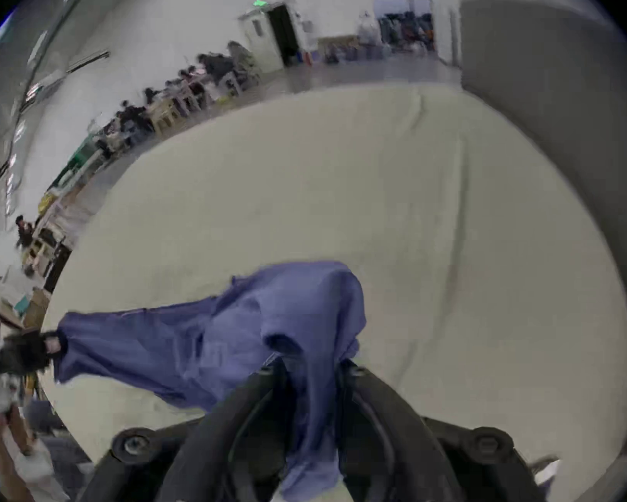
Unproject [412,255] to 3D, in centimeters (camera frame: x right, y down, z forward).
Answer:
(13.8, 0.5, 28.7)

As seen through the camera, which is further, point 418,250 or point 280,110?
point 280,110

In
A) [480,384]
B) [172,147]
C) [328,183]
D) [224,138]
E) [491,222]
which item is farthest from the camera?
[172,147]

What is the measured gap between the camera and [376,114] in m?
0.567

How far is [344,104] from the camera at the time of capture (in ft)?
2.183

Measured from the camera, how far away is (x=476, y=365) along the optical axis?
0.187m

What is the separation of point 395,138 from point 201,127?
1004mm

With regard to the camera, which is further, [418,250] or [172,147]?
[172,147]

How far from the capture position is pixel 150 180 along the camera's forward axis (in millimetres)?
708

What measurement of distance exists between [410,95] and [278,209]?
2.412 feet

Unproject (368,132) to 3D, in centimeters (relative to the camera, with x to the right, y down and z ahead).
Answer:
(13.9, -30.3, 50.1)

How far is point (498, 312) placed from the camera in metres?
0.212

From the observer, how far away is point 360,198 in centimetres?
36.8

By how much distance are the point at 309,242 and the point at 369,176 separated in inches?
7.16

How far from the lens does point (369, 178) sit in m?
0.394

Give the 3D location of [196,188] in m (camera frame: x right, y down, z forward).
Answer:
(-0.319, -0.176, 0.530)

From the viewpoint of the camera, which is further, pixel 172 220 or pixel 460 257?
pixel 172 220

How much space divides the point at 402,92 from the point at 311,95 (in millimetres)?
383

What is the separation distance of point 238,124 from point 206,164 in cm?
30.8

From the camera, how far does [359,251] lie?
1.014 ft

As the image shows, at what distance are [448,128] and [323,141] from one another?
0.350 meters

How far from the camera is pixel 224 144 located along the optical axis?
2.201ft

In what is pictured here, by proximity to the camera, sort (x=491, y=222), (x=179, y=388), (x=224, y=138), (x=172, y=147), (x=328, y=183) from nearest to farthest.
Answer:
(x=179, y=388)
(x=491, y=222)
(x=328, y=183)
(x=224, y=138)
(x=172, y=147)
